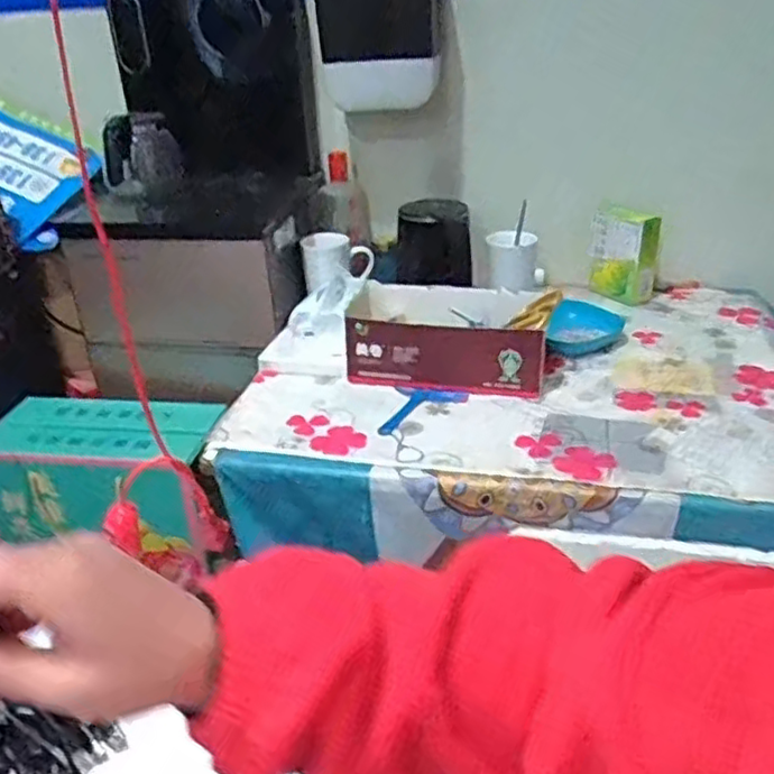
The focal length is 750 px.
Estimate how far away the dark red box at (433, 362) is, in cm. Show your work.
Edges: (346, 351), (544, 365)
Physical size: about 26.5 cm
Size in pixels = sqrt((544 - 346)^2 + (365 - 351)^2) = 198 px
Distance from the camera = focal length * physical size / size in pixels = 750 * 26.5 / 198 = 100.4 cm
